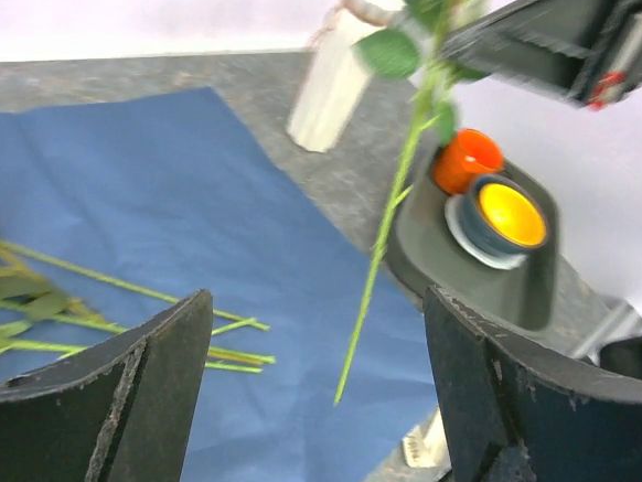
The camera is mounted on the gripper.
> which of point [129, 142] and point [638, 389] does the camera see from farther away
point [129, 142]
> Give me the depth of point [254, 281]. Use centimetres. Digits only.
51
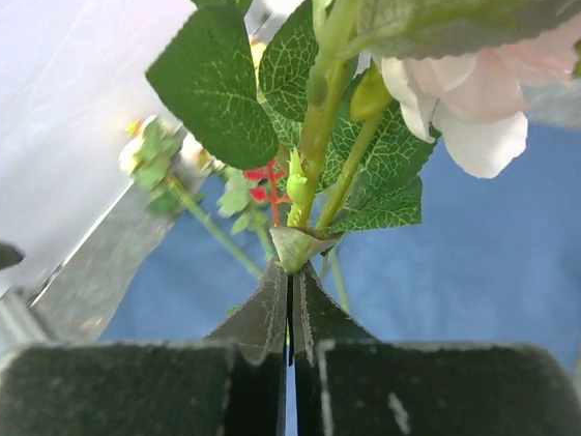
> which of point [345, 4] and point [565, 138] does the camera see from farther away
point [565, 138]
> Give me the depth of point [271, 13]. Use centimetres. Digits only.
85
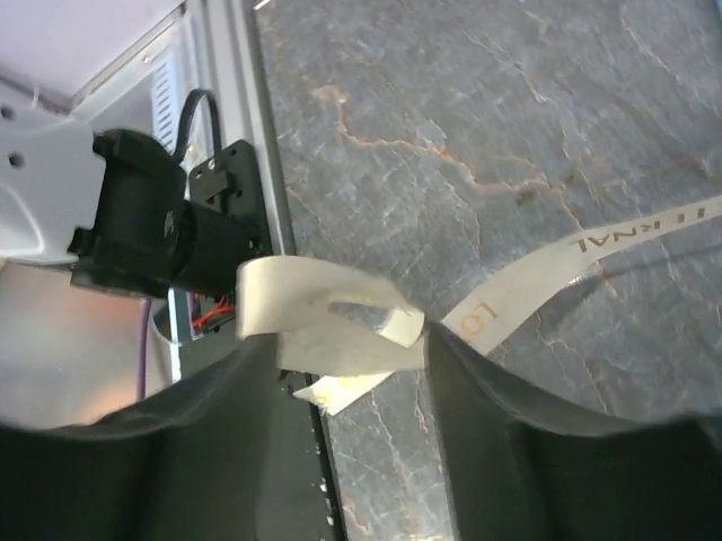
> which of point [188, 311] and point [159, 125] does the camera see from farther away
point [159, 125]
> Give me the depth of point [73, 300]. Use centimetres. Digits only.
46
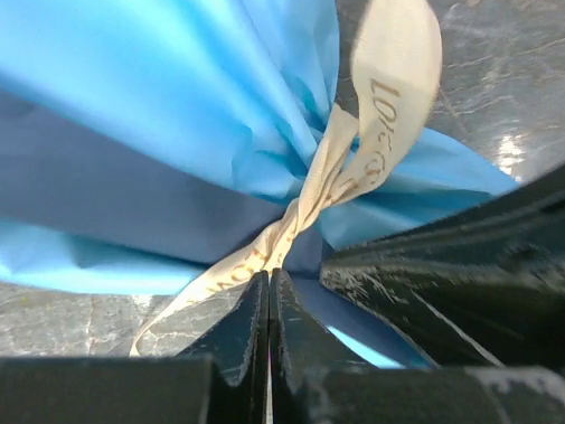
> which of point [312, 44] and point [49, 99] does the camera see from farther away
point [312, 44]
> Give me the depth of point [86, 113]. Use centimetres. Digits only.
13
